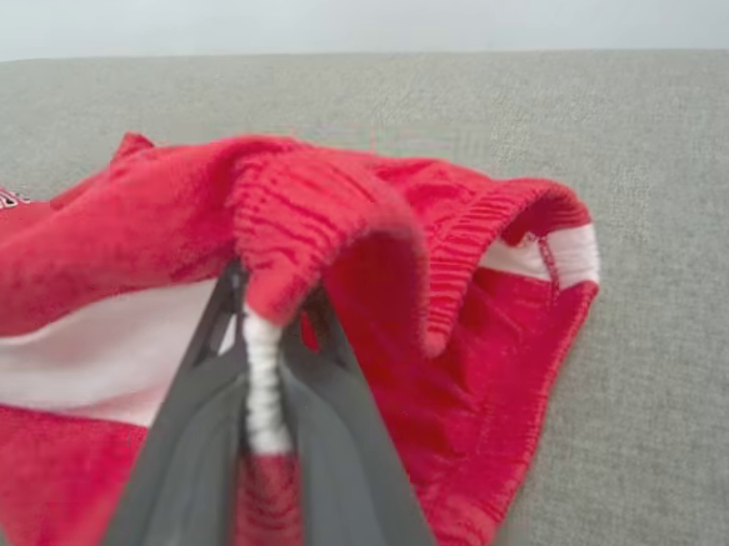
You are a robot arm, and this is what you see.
The estimated depth of the shorts at <492, 312> from the camera is 201 mm.
The depth of point <235, 50> is 657 mm.
The range offset of point <455, 60> beyond point <707, 316> is 193 mm.
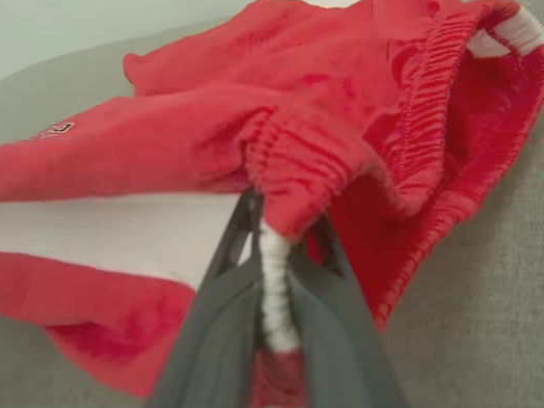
The estimated depth of point <495, 184> from the camera is 193 mm.
The depth of the elastic waistband at <430, 73> is 167 mm.
